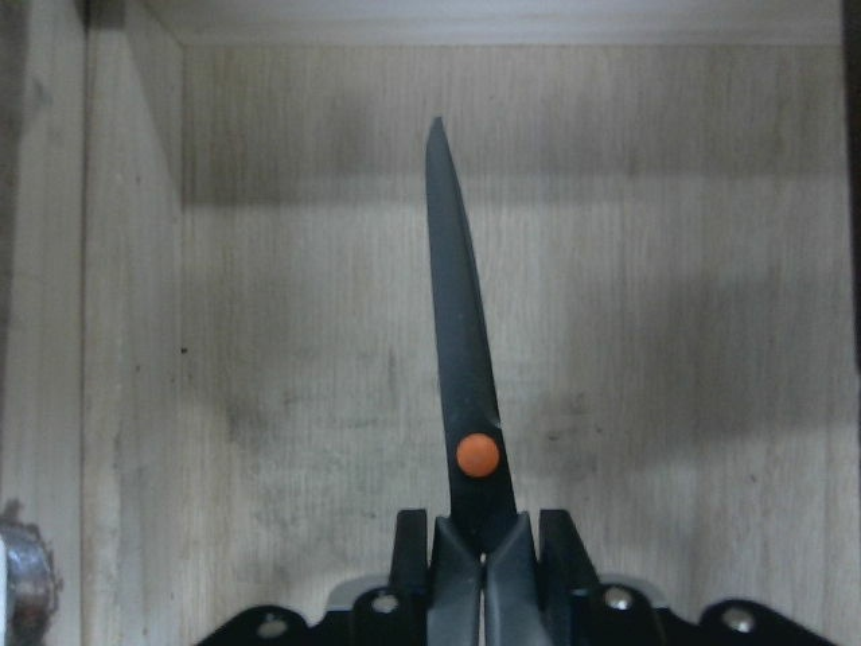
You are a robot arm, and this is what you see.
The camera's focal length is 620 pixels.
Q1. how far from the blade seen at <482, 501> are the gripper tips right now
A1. 0.8 inches from the fingertips.

